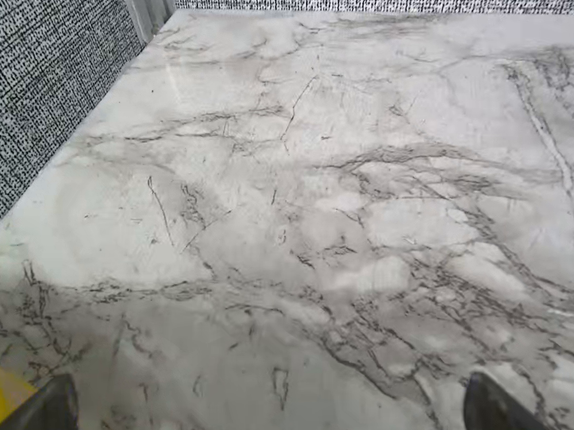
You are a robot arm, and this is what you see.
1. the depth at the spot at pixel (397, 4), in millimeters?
Roughly 389 millimeters.
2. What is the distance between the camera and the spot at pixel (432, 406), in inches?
Roughly 6.9 inches.
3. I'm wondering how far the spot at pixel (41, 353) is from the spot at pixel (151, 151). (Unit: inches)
Roughly 5.5 inches.
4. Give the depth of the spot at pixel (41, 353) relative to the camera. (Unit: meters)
Roughly 0.190 meters.
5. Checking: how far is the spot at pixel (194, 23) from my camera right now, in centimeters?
Roughly 39.3 centimeters.
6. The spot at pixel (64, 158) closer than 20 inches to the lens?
Yes.
